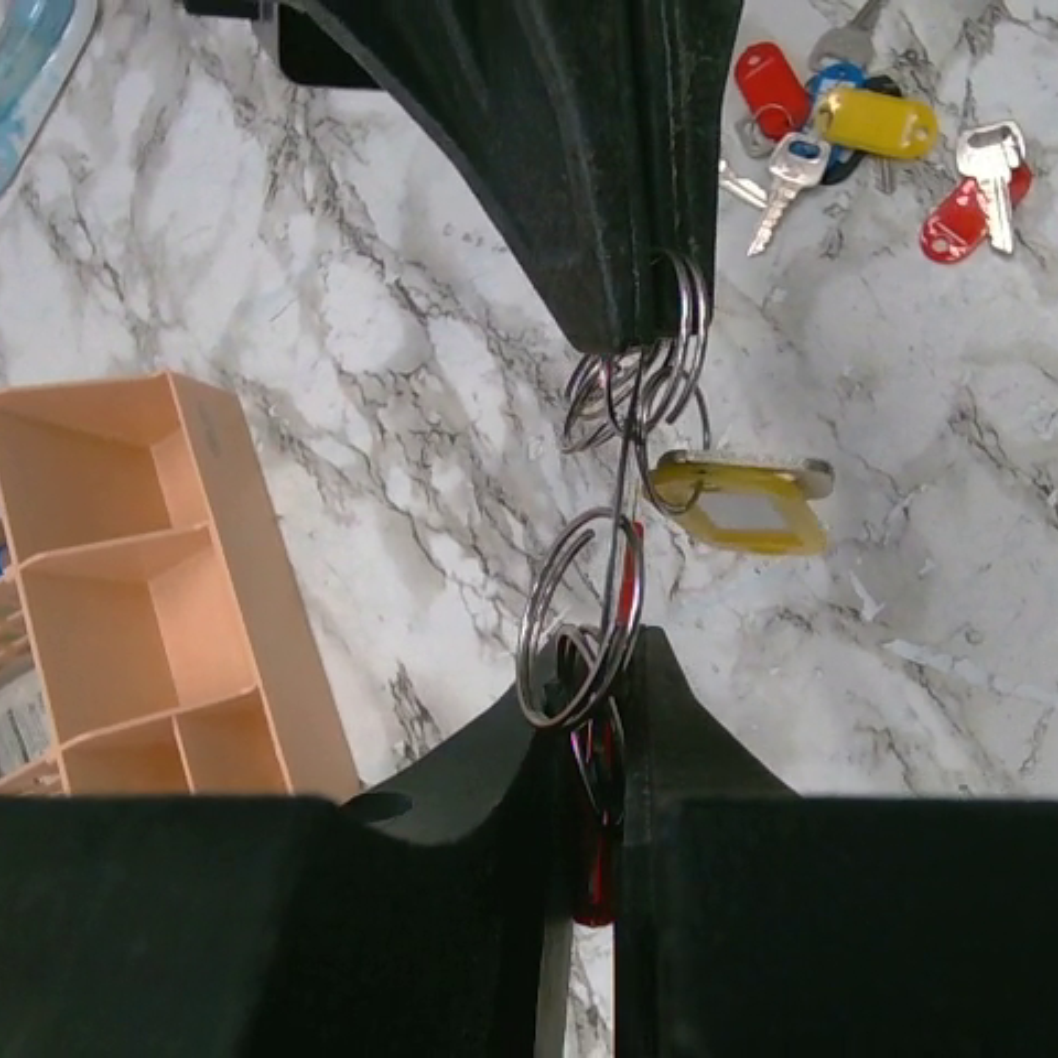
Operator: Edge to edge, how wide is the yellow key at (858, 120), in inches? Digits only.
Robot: 0.9
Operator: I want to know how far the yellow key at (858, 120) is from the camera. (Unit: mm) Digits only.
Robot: 341
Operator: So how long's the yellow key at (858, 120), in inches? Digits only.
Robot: 1.9
